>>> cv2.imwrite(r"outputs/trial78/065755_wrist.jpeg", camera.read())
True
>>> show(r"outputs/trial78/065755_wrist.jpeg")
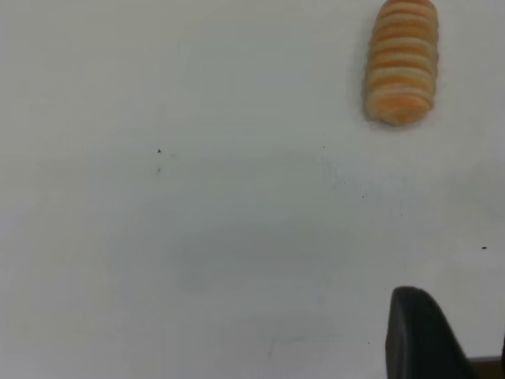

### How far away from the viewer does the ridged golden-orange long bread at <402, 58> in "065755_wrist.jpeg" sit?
493 millimetres

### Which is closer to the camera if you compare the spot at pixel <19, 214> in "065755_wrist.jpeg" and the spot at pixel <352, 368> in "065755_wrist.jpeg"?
the spot at pixel <352, 368> in "065755_wrist.jpeg"

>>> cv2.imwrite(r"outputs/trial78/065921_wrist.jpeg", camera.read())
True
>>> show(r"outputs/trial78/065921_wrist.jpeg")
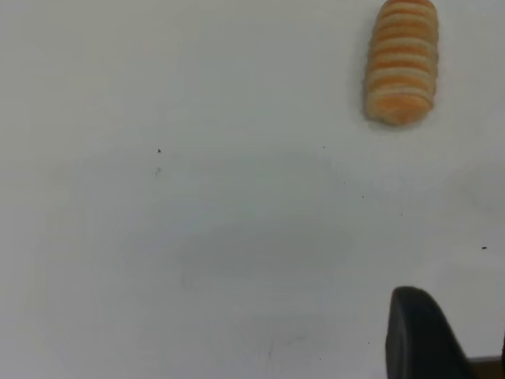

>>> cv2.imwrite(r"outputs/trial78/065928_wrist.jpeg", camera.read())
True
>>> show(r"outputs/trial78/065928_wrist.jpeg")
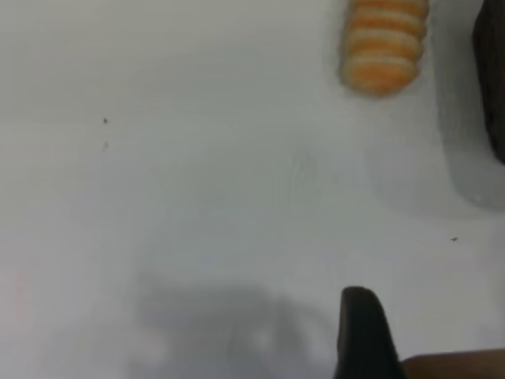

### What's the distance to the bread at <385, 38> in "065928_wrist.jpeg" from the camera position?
420 millimetres

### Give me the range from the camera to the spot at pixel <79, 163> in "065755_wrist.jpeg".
506 millimetres

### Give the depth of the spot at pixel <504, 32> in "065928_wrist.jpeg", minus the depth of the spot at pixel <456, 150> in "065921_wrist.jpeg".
-115 millimetres

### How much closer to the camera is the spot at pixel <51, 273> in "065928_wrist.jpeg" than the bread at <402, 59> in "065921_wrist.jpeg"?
70 millimetres

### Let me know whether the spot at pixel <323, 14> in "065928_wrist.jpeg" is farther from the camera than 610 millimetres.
nope

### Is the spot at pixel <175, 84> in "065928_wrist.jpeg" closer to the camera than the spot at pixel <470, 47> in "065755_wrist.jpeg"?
yep

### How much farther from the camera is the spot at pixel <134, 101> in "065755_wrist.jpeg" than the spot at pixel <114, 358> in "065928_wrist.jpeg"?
126 millimetres

